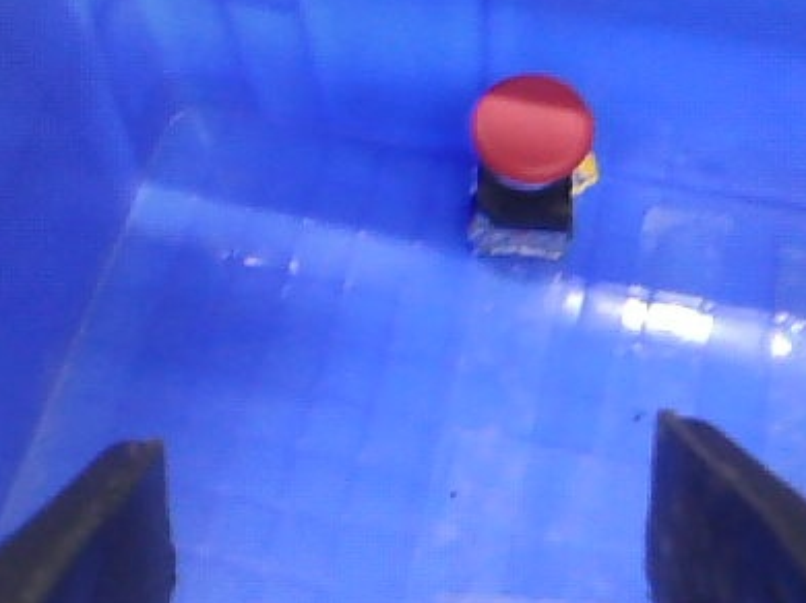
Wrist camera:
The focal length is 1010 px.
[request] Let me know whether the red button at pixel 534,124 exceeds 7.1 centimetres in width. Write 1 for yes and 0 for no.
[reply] 0
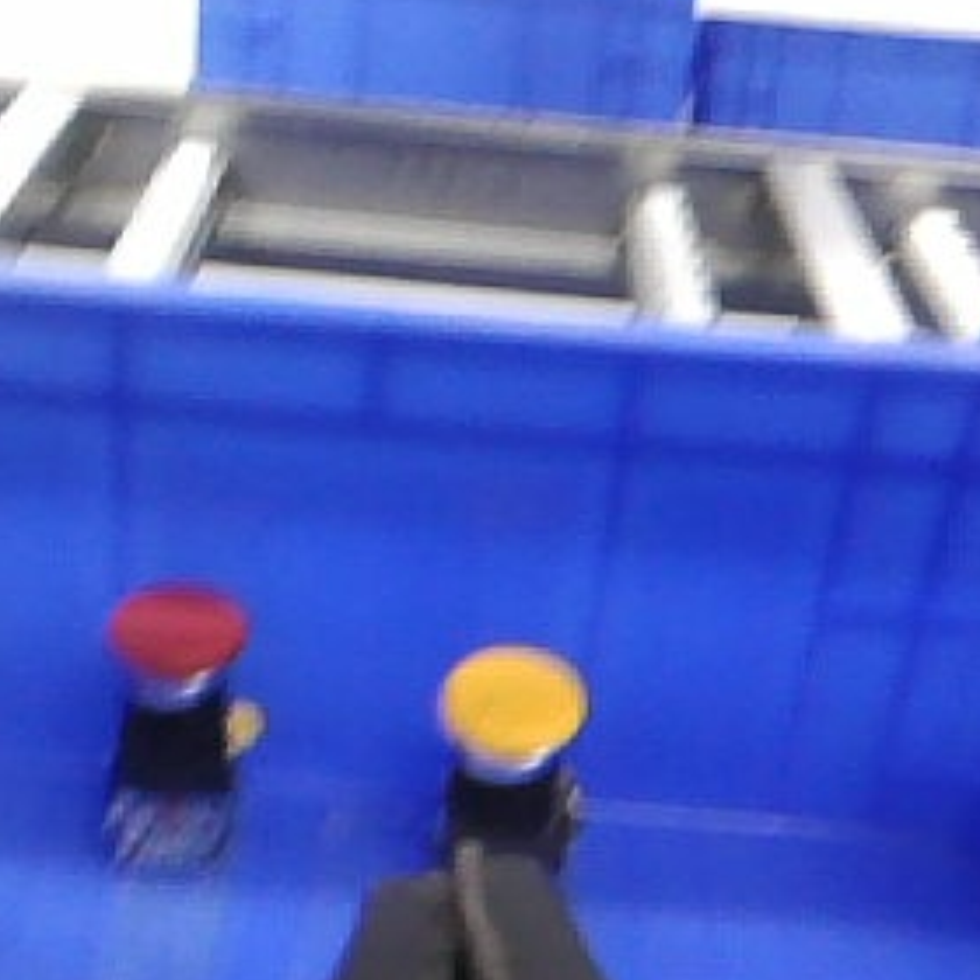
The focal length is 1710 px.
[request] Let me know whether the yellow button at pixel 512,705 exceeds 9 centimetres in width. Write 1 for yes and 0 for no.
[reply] 0
